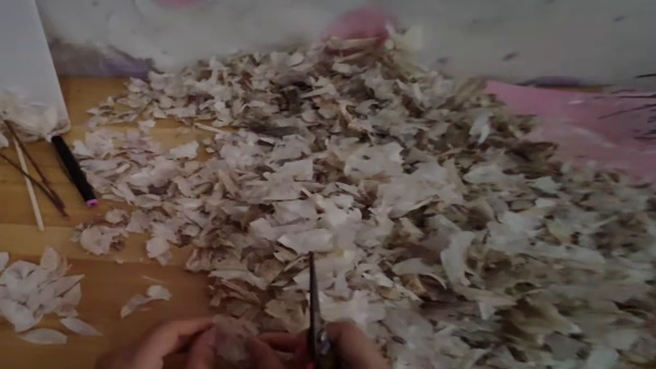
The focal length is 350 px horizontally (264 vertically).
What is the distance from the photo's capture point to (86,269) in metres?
0.27

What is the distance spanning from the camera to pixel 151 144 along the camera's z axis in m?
0.40

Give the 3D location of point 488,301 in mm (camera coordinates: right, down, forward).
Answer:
(111, 122, 341)

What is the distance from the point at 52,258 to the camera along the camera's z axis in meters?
0.26

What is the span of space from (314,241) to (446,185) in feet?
0.54

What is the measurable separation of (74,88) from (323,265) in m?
0.48

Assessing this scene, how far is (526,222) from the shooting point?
1.458 ft

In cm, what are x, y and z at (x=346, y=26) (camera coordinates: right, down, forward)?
(1.3, -26.7, 52.9)

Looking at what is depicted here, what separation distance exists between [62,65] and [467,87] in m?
0.53

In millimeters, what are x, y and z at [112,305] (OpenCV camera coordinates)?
(-178, 144, 255)

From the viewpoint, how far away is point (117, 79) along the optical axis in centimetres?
49.6

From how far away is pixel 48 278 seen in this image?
24.0 centimetres

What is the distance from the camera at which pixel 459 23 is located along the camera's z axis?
56.4 centimetres

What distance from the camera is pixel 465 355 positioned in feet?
1.07

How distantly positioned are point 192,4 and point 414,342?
0.52 metres

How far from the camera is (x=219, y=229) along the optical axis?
1.120ft

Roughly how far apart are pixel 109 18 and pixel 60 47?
9.8cm
